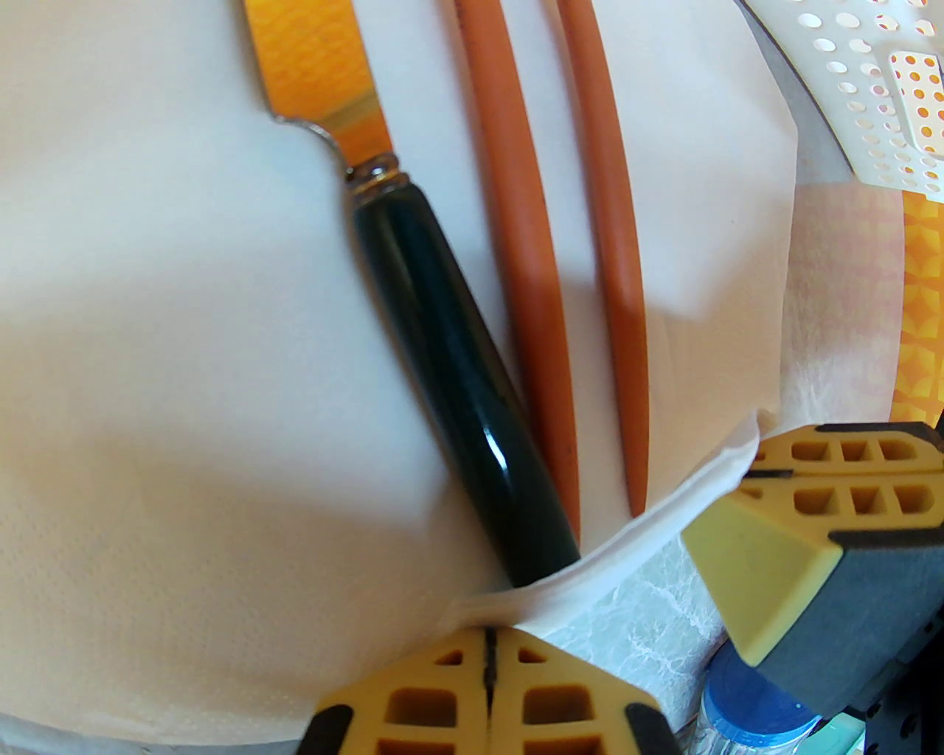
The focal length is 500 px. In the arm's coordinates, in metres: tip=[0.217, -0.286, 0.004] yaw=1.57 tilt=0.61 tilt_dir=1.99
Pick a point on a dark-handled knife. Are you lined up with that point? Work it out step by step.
Dark-handled knife: at (457, 384)
Where the gripper would land if it went straight down: (450, 623)
Gap right in the image ≈ -0.006 m
Gap up in the image ≈ 0.051 m
Image right, in the arm's axes = (cos(yaw), sin(yaw)) = (cos(1.57), sin(1.57)) = (0.001, 1.000)
Image up, in the arm's axes = (-sin(yaw), cos(yaw)) = (-1.000, 0.001)
Move = gap right · image right + gap up · image up = -0.006 · (0.001, 1.000) + 0.051 · (-1.000, 0.001) = (-0.051, -0.006) m
Target = tip + move = (0.217, -0.286) + (-0.051, -0.006) = (0.166, -0.292) m
Distance to move = √((-0.051)² + (-0.006)²) = 0.051 m
Lined up (within 0.02 m)? 0.051 ≥ 0.02, so no
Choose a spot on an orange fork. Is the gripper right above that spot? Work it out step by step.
Orange fork: at (530, 244)
Where the gripper would land if it went straight down: (450, 623)
Gap right in the image ≈ 0.009 m
Gap up in the image ≈ 0.071 m
Image right, in the arm's axes = (cos(yaw), sin(yaw)) = (cos(1.57), sin(1.57)) = (0.001, 1.000)
Image up, in the arm's axes = (-sin(yaw), cos(yaw)) = (-1.000, 0.001)
Move = gap right · image right + gap up · image up = 0.009 · (0.001, 1.000) + 0.071 · (-1.000, 0.001) = (-0.071, 0.009) m
Target = tip + move = (0.217, -0.286) + (-0.071, 0.009) = (0.146, -0.277) m
Distance to move = √((-0.071)² + 0.009²) = 0.072 m
Lined up (within 0.02 m)? 0.072 ≥ 0.02, so no
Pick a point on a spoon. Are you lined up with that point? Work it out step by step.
Spoon: at (611, 222)
Where the gripper would land if it went straight down: (450, 623)
Gap right in the image ≈ 0.028 m
Gap up in the image ≈ 0.077 m
Image right, in the arm's axes = (cos(yaw), sin(yaw)) = (cos(1.57), sin(1.57)) = (0.001, 1.000)
Image up, in the arm's axes = (-sin(yaw), cos(yaw)) = (-1.000, 0.001)
Move = gap right · image right + gap up · image up = 0.028 · (0.001, 1.000) + 0.077 · (-1.000, 0.001) = (-0.077, 0.028) m
Target = tip + move = (0.217, -0.286) + (-0.077, 0.028) = (0.140, -0.258) m
Distance to move = √((-0.077)² + 0.028²) = 0.082 m
Lined up (within 0.02 m)? 0.082 ≥ 0.02, so no
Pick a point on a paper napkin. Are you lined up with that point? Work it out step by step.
Paper napkin: at (147, 332)
Where the gripper would land if it went straight down: (450, 623)
Gap right in the image ≈ -0.045 m
Gap up in the image ≈ 0.061 m
Image right, in the arm's axes = (cos(yaw), sin(yaw)) = (cos(1.57), sin(1.57)) = (0.001, 1.000)
Image up, in the arm's axes = (-sin(yaw), cos(yaw)) = (-1.000, 0.001)
Move = gap right · image right + gap up · image up = -0.045 · (0.001, 1.000) + 0.061 · (-1.000, 0.001) = (-0.061, -0.045) m
Target = tip + move = (0.217, -0.286) + (-0.061, -0.045) = (0.156, -0.331) m
Distance to move = √((-0.061)² + (-0.045)²) = 0.076 m
Lined up (within 0.02 m)? 0.076 ≥ 0.02, so no
